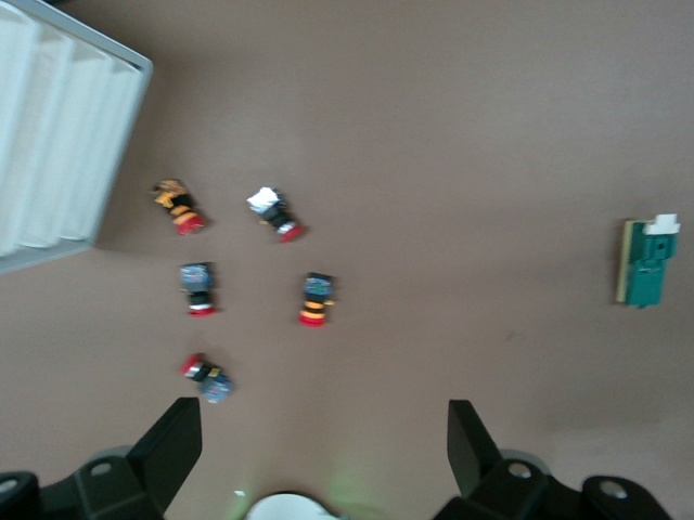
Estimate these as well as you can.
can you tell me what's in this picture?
five small, colourful striped items are scattered on a plain brownish surface, with a ribbed bin at the top left, another small object on the right and two black gripper fingers at the bottom.
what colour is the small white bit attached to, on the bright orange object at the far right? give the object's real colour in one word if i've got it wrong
green
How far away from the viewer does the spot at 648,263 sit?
581 millimeters
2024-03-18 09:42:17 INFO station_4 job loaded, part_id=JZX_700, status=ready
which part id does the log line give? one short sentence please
the part id is JZX_700.
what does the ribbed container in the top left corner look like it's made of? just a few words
pale, hard plastic
